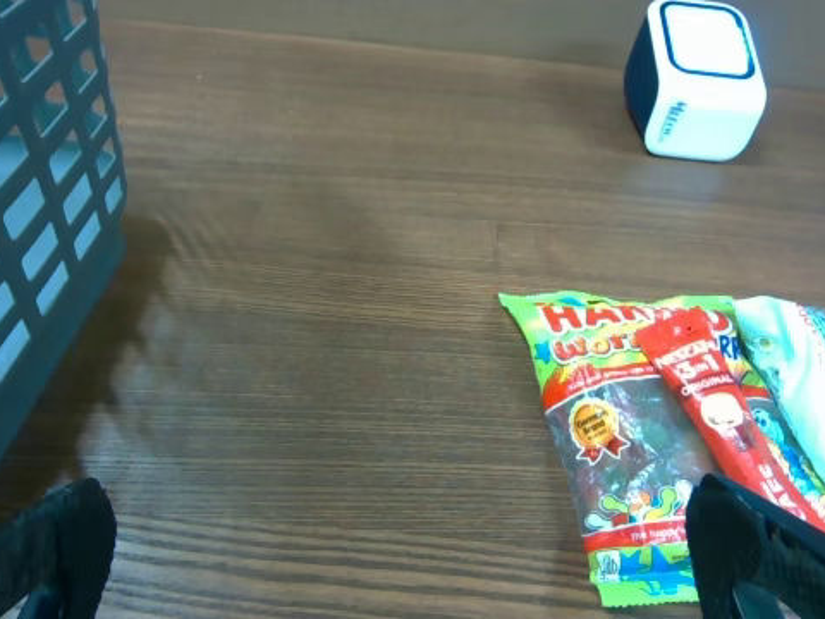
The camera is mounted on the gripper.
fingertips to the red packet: 0.228 m
